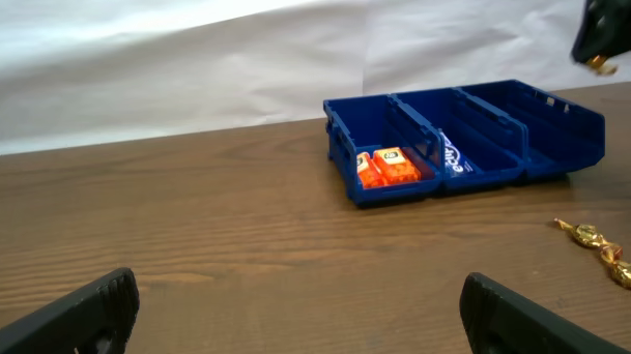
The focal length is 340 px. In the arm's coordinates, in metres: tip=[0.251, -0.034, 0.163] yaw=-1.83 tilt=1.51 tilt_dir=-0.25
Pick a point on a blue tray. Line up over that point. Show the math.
Blue tray: at (510, 150)
Going straight down, the gripper lands: below the picture
Gap right in the picture ≈ 0.235 m
Gap up in the picture ≈ 0.305 m
Picture right, in the arm's axes = (cos(yaw), sin(yaw)) = (cos(-1.83), sin(-1.83)) = (-0.256, -0.967)
Picture up, in the arm's axes = (-sin(yaw), cos(yaw)) = (0.967, -0.256)
Move = gap right * picture right + gap up * picture up = 0.235 * (-0.256, -0.967) + 0.305 * (0.967, -0.256) = (0.235, -0.305) m
Target = tip + move = (0.251, -0.034) + (0.235, -0.305) = (0.486, -0.339) m
Distance to move = sqrt(0.235^2 + (-0.305)^2) = 0.385 m
Already lined up (within 0.02 m)? 0.385 >= 0.02, so no
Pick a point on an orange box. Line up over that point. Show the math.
Orange box: at (399, 171)
Going straight down, the gripper lands: below the picture
Gap right in the picture ≈ 0.101 m
Gap up in the picture ≈ 0.285 m
Picture right, in the arm's axes = (cos(yaw), sin(yaw)) = (cos(-1.83), sin(-1.83)) = (-0.256, -0.967)
Picture up, in the arm's axes = (-sin(yaw), cos(yaw)) = (0.967, -0.256)
Move = gap right * picture right + gap up * picture up = 0.101 * (-0.256, -0.967) + 0.285 * (0.967, -0.256) = (0.250, -0.171) m
Target = tip + move = (0.251, -0.034) + (0.250, -0.171) = (0.501, -0.205) m
Distance to move = sqrt(0.250^2 + (-0.171)^2) = 0.303 m
Already lined up (within 0.02 m)? 0.303 >= 0.02, so no
